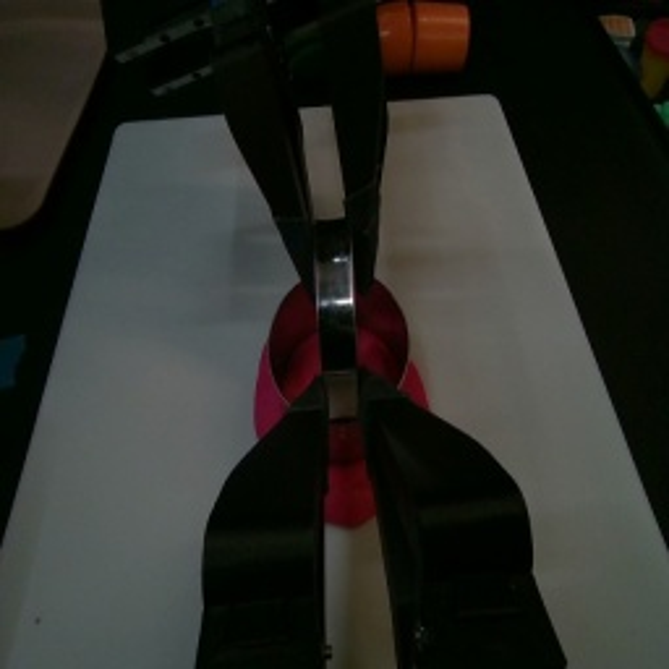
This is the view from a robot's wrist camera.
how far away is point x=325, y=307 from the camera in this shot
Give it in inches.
approx. 5.2 inches

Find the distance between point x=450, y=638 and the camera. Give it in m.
approx. 0.067 meters

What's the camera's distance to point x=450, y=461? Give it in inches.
approx. 3.4 inches

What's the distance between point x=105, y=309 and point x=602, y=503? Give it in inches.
approx. 9.4 inches

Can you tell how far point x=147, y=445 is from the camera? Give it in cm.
approx. 17.8 centimeters

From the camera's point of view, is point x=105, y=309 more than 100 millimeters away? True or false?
true

